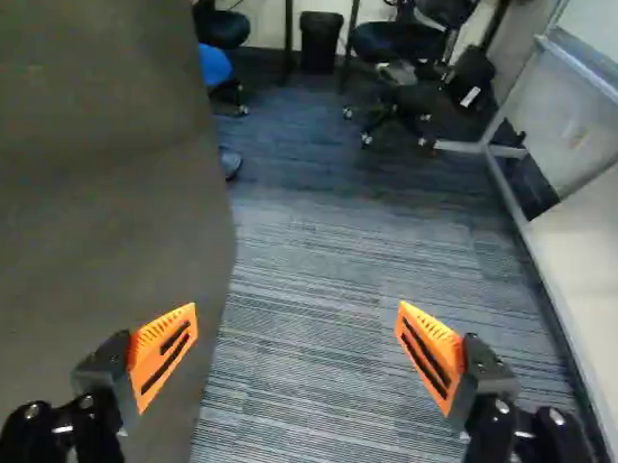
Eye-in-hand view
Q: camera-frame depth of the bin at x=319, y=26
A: It's roughly 86.0 in from the lens.
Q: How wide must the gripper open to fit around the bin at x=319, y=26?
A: Close to 11.8 in.
